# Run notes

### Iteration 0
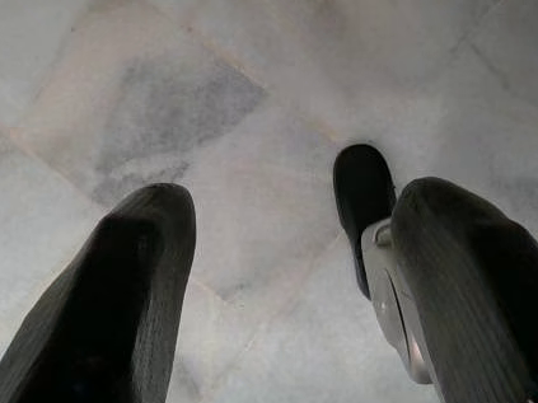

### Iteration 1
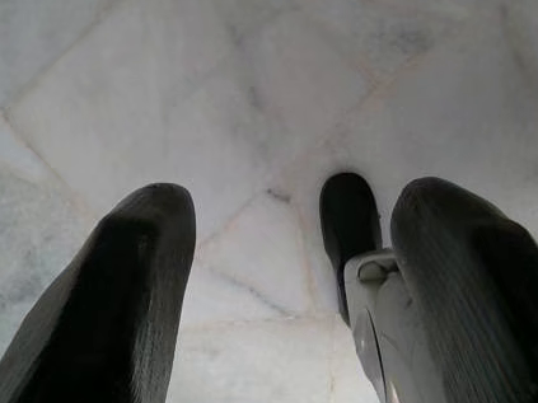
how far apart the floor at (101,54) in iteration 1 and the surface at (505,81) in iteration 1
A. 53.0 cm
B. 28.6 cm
A.
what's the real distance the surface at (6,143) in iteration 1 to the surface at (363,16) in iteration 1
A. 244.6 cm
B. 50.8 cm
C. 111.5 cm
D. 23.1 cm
B.
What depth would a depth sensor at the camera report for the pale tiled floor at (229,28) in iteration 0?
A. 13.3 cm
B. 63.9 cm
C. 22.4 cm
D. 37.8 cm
B.
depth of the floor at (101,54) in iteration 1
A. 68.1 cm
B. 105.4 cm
A.
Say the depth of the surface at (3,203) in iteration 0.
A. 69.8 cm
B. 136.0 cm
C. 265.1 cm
A.
